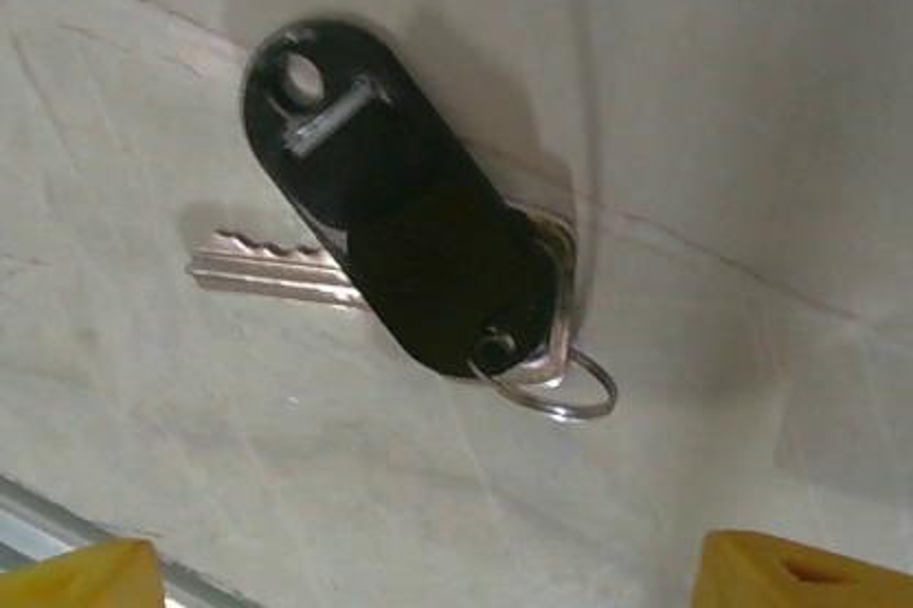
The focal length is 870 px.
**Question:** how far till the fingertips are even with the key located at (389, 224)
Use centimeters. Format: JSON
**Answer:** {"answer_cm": 2.7}

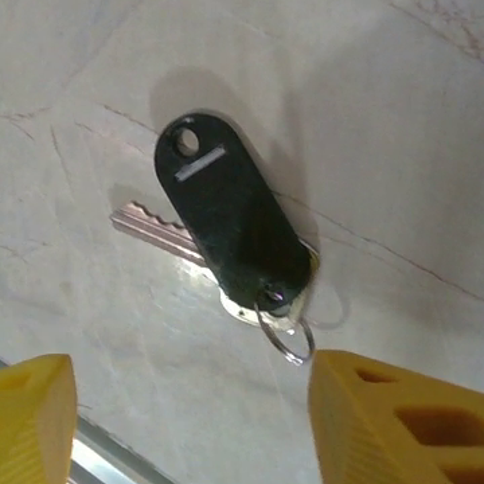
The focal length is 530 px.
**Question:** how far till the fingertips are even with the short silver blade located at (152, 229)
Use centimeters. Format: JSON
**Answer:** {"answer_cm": 4.7}

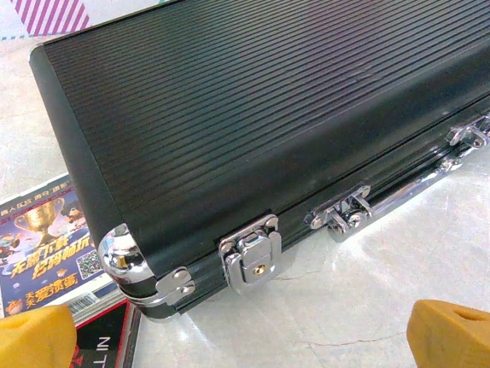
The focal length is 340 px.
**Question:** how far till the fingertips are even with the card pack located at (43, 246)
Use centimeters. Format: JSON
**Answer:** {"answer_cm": 8.0}

